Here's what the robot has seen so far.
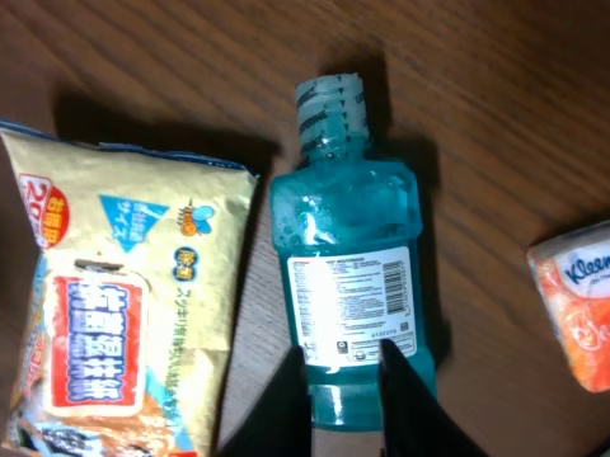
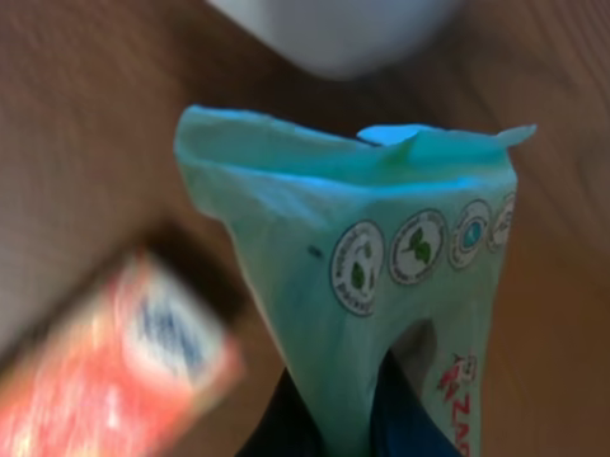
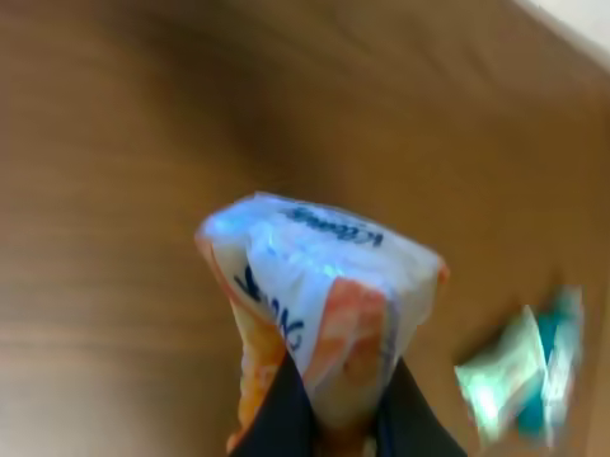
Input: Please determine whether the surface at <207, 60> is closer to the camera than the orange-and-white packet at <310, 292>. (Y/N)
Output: N
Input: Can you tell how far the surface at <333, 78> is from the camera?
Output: Estimated at 30.3 cm.
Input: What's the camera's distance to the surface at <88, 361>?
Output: 23.9 cm.
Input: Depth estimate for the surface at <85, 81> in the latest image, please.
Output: Maybe 22.4 cm.
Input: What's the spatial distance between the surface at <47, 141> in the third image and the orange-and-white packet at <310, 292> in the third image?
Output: Somewhere around 20.3 cm.
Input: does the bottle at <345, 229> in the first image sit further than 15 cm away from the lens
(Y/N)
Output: Y
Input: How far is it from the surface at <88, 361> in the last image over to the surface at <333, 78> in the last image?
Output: Approximately 24.3 cm.
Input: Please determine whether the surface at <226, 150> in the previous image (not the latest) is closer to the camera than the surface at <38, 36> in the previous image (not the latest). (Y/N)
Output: Y
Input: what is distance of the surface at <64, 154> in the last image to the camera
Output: Depth: 22.3 cm.
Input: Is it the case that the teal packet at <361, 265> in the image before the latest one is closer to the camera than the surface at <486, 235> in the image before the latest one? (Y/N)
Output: Y
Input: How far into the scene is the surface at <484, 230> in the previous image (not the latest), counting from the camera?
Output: Depth: 8.8 cm.
